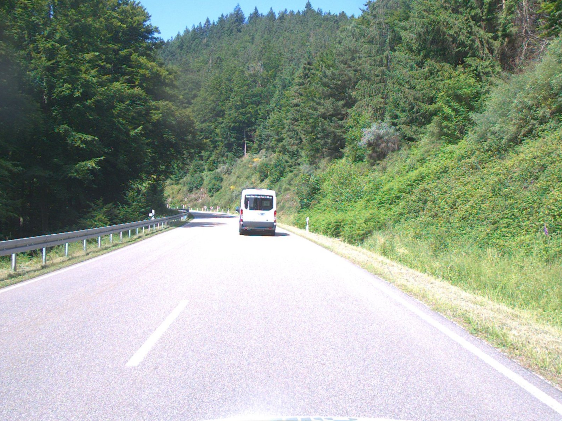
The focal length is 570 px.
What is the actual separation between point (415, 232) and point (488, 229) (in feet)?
22.0

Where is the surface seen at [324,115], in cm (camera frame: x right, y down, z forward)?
(570, -1199, 7472)

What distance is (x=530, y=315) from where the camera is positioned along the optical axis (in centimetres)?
909

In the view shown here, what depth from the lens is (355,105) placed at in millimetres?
64692

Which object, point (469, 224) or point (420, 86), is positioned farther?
point (420, 86)

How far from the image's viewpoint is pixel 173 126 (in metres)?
72.6

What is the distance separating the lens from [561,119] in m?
21.0

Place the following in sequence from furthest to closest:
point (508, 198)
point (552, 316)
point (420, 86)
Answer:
point (420, 86)
point (508, 198)
point (552, 316)

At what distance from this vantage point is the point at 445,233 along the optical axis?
1768 centimetres

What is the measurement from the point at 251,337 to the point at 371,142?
134 feet

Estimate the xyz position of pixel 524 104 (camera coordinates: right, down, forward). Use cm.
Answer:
(955, -395, 2214)

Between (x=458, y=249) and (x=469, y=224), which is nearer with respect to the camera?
(x=458, y=249)

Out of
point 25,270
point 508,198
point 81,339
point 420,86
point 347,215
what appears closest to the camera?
point 81,339

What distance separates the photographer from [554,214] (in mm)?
13686

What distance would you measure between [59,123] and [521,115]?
44.1 metres

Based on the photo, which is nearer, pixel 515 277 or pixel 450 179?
pixel 515 277

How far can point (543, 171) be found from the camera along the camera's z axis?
17.1 meters

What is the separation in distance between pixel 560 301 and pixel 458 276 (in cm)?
440

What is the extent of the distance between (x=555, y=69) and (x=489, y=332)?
18185 mm

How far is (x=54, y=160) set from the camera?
51419 mm

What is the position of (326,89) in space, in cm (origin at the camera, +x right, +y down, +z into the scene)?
(589, -1506, 7375)

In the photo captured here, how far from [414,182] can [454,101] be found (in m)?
7.03

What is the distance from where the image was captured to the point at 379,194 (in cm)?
3261
